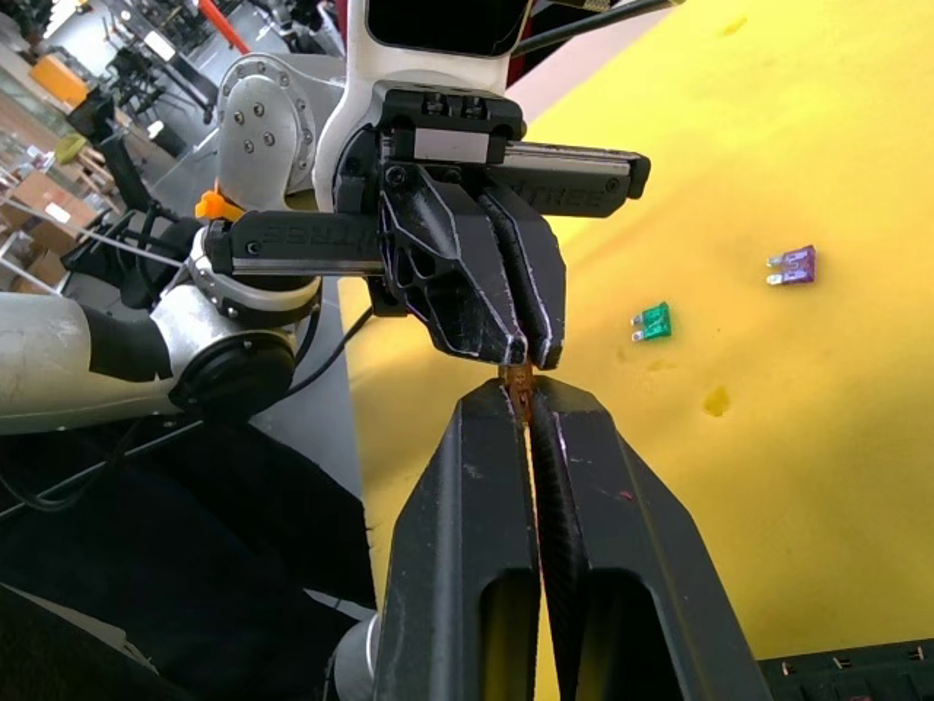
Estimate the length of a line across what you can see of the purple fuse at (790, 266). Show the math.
Physical span ≈ 2.0 cm
Opposite edges: (768, 268), (815, 264)
Span in pixels = √((815 − 768)² + (268 − 264)²) = 47 px
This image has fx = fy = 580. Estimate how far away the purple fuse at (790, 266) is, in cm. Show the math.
Distance from the camera = focal length × physical span / span in pixels = 580 × 2.0 / 47 = 24.7 cm
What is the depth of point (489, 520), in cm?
6.3
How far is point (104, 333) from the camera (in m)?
0.293
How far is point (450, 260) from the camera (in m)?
0.110
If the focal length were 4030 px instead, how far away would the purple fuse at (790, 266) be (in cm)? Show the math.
Distance from the camera = focal length × physical span / span in pixels = 4030 × 2.0 / 47 = 171.5 cm
